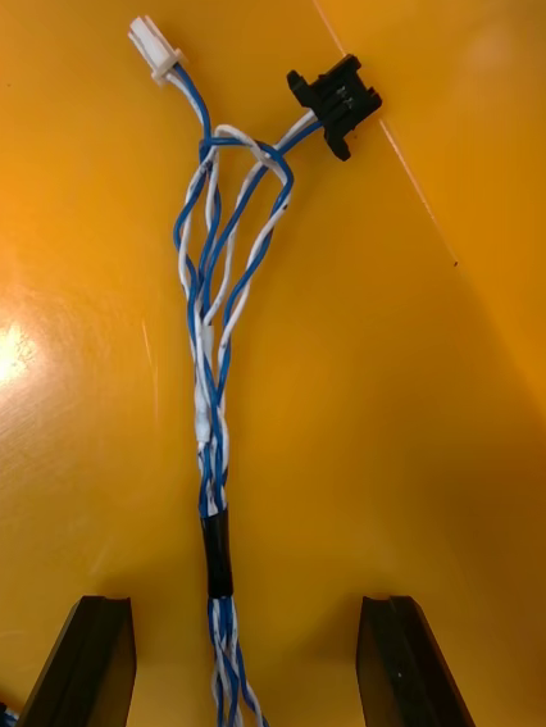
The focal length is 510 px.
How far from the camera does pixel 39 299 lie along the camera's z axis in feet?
0.296

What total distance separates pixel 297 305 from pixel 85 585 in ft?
0.232

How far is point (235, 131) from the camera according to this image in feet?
0.247

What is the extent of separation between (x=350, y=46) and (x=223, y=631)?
0.110 metres

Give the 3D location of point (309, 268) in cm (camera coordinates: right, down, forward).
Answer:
(0.6, -1.7, 9.2)

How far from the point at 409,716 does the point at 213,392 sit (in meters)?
0.058

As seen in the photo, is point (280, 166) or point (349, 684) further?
point (349, 684)

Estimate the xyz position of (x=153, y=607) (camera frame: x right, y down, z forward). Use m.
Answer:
(-0.025, 0.050, 0.102)

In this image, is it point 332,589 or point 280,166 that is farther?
point 332,589

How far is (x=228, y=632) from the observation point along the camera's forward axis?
3.92 inches

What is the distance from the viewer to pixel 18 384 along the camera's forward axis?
3.65 inches

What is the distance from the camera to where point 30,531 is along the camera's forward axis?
98mm

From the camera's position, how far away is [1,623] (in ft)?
0.333

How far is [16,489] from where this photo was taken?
96 millimetres

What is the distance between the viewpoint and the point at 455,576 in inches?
4.07

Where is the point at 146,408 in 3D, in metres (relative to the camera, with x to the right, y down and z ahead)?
(-0.024, 0.008, 0.095)

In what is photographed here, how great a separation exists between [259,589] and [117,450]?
1.59 inches

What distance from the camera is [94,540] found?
99 mm

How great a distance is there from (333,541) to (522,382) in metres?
0.047

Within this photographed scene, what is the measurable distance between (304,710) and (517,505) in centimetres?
6.3
